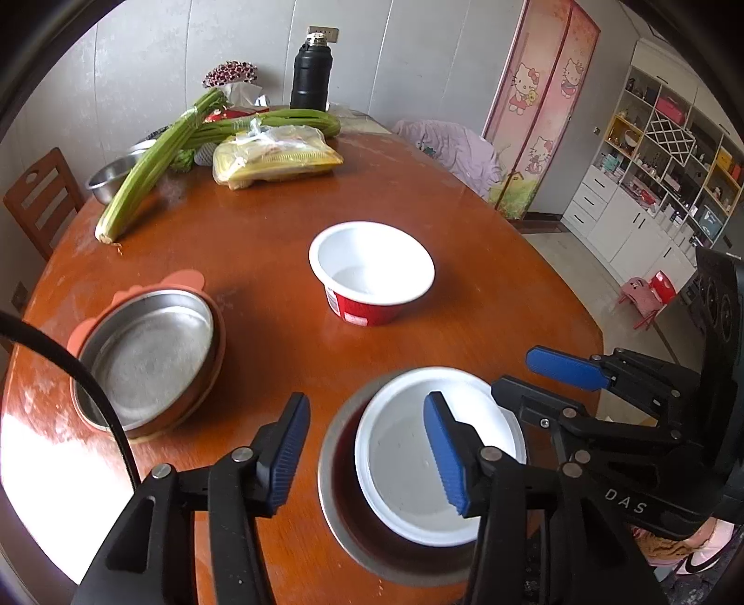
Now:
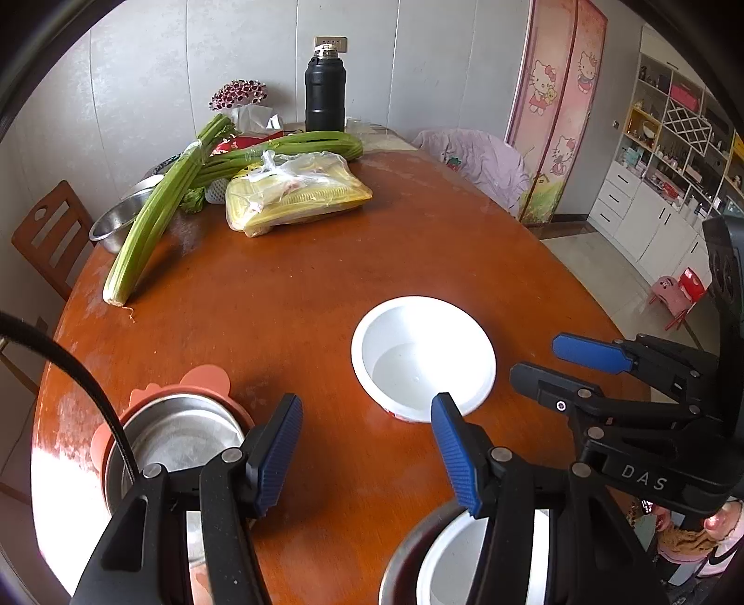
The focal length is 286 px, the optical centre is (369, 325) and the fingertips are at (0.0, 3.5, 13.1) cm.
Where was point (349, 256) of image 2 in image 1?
[318, 206]
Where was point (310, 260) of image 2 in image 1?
[284, 207]
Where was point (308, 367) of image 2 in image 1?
[272, 281]
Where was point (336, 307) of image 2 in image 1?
[302, 239]
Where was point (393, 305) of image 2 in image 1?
[351, 226]
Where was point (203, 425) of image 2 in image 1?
[176, 320]
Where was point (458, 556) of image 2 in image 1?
[404, 449]
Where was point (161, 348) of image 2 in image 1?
[144, 271]
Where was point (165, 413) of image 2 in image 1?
[143, 311]
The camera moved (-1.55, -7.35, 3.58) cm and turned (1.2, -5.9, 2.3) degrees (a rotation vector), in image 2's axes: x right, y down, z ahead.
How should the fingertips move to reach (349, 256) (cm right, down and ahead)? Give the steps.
Match in image 1: (318, 206)
Lens distortion: too large to triangulate
Depth by eye ~ 35.3 cm
Right of the camera ~ -2.4 cm
Down from the camera ~ -8.7 cm
From the fingertips = (right, down, depth) - fingertips = (-2.4, -8.7, 35.3) - (0.0, 3.5, 13.1) = (-2.4, -12.2, 22.2) cm
Between the fingers? no
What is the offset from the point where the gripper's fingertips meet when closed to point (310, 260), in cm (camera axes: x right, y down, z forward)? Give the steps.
Match in image 1: (284, 207)
Lens distortion: too large to triangulate
Depth by eye ~ 34.7 cm
Right of the camera ~ -7.3 cm
Down from the camera ~ -8.1 cm
From the fingertips = (right, down, depth) - fingertips = (-7.3, -8.1, 34.7) - (0.0, 3.5, 13.1) = (-7.3, -11.6, 21.6) cm
Between the fingers? no
